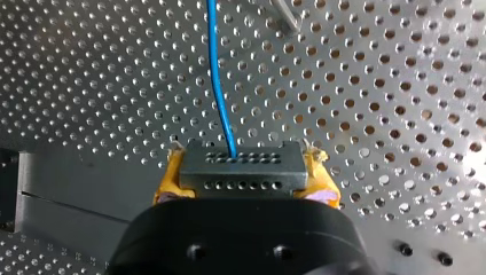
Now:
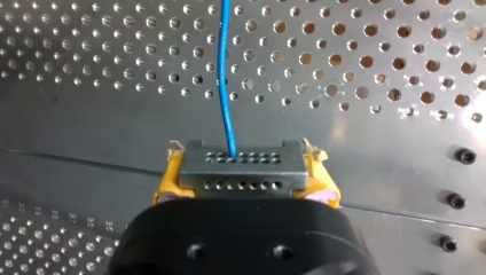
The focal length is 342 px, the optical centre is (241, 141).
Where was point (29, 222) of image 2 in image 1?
[54, 260]
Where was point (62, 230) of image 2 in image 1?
[82, 270]
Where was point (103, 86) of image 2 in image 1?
[131, 159]
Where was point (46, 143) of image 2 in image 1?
[78, 198]
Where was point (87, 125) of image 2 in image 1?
[114, 188]
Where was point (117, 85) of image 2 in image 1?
[142, 160]
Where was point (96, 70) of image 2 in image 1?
[127, 147]
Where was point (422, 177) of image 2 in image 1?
[372, 261]
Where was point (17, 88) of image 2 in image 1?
[60, 151]
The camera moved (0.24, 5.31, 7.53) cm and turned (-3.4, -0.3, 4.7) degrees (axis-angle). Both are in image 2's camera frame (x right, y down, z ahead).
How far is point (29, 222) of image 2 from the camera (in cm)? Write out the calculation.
In image 1: (54, 260)
Lens distortion: small
Corrected for the turn = (54, 260) rotated by (3.4, 0.3, -4.7) degrees = (69, 252)
Shift in x = 69 − 29 = 40 px
Pixels from centre = 69 − 241 = -172 px
Depth = (focal length × move right − pixels from centre × move ahead) ÷ shift = (342 × 0.24 − (-172) × 7.53) ÷ 40 = (82.08 − (-1295.16)) ÷ 40 = 1377.24 ÷ 40 = 34.4 cm
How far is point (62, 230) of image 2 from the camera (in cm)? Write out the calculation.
In image 1: (82, 270)
Lens distortion: small
Corrected for the turn = (82, 270) rotated by (3.4, 0.3, -4.7) degrees = (98, 259)
Shift in x = 98 − 62 = 36 px
Pixels from centre = 98 − 241 = -143 px
Depth = (focal length × move right − pixels from centre × move ahead) ÷ shift = (342 × 0.24 − (-143) × 7.53) ÷ 36 = (82.08 − (-1076.79)) ÷ 36 = 1158.87 ÷ 36 = 32.2 cm
